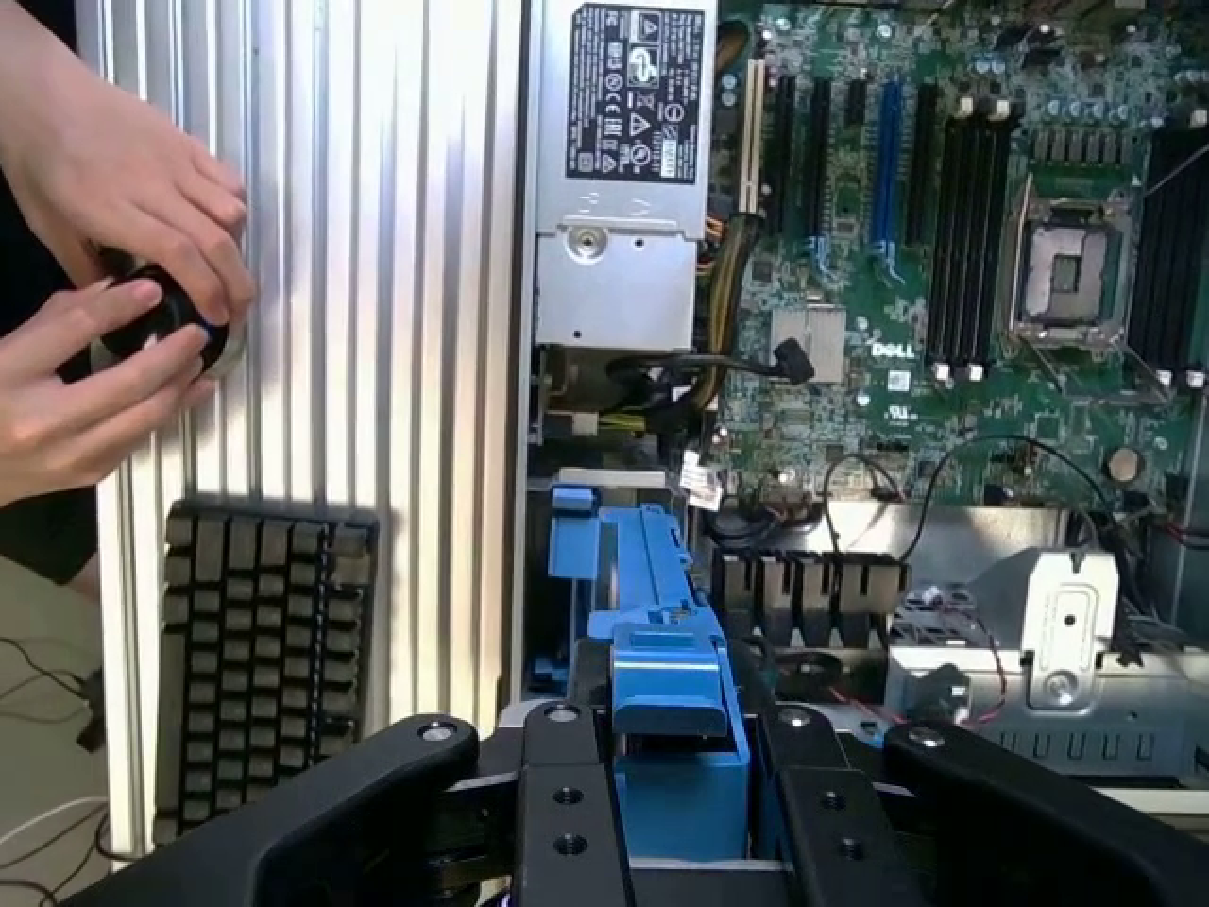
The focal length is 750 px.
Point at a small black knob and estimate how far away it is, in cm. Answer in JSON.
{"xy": [159, 314], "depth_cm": 39.8}
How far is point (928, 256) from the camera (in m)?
0.442
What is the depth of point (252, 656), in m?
0.453
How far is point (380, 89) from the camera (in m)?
0.440
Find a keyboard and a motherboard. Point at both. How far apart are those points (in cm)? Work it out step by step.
Keyboard: pixel (265, 641), depth ~ 44.6 cm
Motherboard: pixel (907, 246), depth ~ 44.0 cm
Offset in the image plane ~ 45.2 cm
Depth offset = 44.6 - 44.0 = 0.6 cm
Distance = sqrt(offset in the image plane**2 + depth offset**2) = sqrt(45.2**2 + 0.6**2) = 45.2 cm
